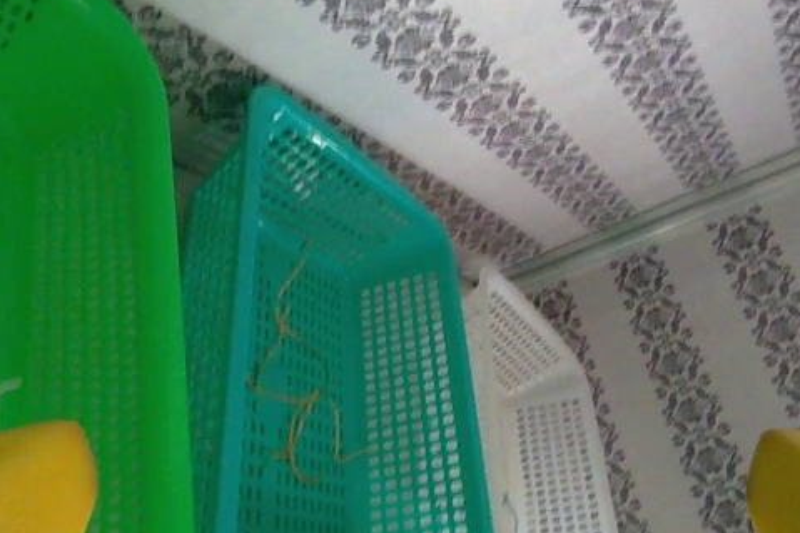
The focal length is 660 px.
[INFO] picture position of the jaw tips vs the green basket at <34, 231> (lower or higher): Lower.
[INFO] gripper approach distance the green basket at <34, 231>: 255 mm.
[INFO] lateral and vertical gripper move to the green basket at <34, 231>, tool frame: Left 216 mm; down 95 mm.
